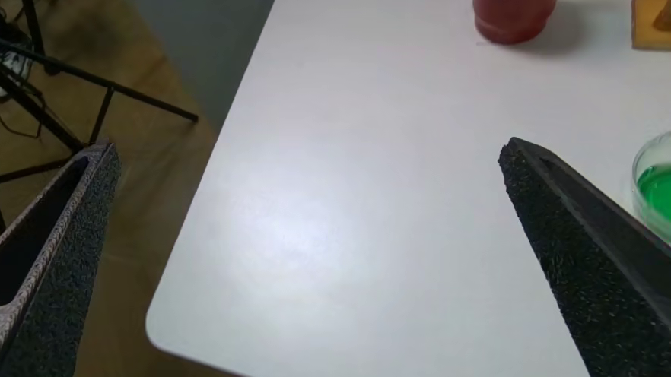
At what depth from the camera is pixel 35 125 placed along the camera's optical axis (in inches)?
67.55

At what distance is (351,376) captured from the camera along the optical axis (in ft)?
1.323

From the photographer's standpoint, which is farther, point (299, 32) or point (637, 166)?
point (299, 32)

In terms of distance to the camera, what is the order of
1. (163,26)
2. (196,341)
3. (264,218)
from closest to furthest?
(196,341) < (264,218) < (163,26)

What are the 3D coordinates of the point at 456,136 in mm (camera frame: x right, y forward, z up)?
(115, 490, 51)

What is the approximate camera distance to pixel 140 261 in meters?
1.400

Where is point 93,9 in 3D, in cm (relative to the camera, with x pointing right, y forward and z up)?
(-113.9, 214.6, 84.2)

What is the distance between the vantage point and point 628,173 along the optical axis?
0.447 m

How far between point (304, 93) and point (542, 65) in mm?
243

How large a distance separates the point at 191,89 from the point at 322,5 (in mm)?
729

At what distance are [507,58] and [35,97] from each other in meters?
1.901

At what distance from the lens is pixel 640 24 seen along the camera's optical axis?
50.5 centimetres

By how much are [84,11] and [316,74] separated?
2092 mm

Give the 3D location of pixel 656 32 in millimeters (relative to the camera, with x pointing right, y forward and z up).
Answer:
(300, 496, 149)

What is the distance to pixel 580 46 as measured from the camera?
517mm

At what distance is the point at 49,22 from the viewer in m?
2.156

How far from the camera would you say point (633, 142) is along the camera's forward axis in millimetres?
461

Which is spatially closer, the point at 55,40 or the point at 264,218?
the point at 264,218

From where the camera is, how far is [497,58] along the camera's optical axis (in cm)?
52.6

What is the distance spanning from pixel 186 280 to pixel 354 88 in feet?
0.878

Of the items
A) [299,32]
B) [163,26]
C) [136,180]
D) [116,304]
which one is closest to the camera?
[299,32]

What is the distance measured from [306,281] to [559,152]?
0.834 ft

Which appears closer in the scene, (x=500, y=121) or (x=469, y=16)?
(x=500, y=121)
